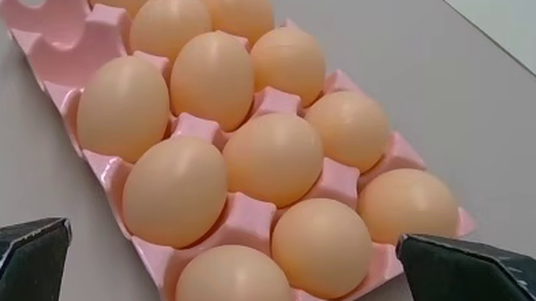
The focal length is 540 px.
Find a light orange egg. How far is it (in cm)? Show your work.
Pixel: (211, 77)
Opposite edges: (173, 64), (253, 90)
Apparent span = sqrt((253 - 173)^2 + (90 - 64)^2) = 84 px
True span: about 3.8 cm
Distance = focal length * true span / apparent span = 540 * 3.8 / 84 = 24.4 cm
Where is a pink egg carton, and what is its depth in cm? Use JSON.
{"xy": [64, 36], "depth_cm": 29.6}
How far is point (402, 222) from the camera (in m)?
0.21
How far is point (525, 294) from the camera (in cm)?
6.8
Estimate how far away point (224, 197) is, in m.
0.21
